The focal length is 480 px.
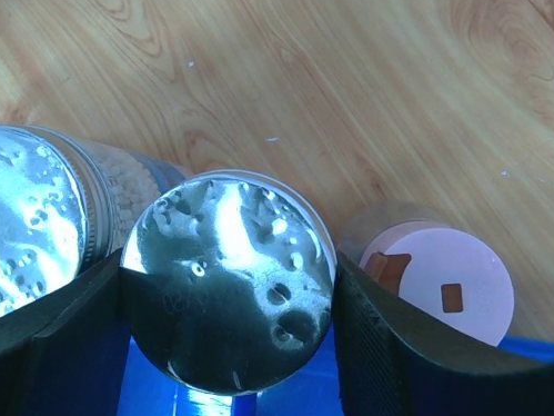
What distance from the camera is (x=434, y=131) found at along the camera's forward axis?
0.857 ft

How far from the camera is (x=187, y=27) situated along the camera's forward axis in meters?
0.272

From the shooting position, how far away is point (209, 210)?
4.66 inches

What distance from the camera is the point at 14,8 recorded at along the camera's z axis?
11.06 inches

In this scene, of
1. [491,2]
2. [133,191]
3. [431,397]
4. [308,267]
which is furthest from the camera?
[491,2]

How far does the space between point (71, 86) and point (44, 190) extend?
7.10 inches

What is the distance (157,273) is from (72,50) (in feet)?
0.705

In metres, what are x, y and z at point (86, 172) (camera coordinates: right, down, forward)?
(-0.053, -0.010, 0.129)

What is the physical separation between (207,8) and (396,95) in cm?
11.9

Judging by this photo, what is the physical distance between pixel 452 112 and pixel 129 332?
0.206 metres

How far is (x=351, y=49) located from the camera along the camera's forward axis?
26.4cm

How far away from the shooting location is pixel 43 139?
0.125 meters

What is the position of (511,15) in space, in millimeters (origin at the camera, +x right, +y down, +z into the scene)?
(124, -102, 256)

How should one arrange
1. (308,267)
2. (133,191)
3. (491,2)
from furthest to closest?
(491,2), (133,191), (308,267)

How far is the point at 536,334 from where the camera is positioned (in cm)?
25.9

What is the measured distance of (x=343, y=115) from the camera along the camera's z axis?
0.265 metres

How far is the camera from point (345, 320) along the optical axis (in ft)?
0.385

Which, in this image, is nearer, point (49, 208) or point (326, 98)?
point (49, 208)

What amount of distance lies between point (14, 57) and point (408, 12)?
0.234 m

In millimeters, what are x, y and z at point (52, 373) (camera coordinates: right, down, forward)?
(-41, 30, 85)

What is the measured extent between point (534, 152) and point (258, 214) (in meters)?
0.200

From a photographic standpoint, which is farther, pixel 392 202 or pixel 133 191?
pixel 392 202

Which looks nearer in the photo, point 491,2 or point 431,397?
point 431,397
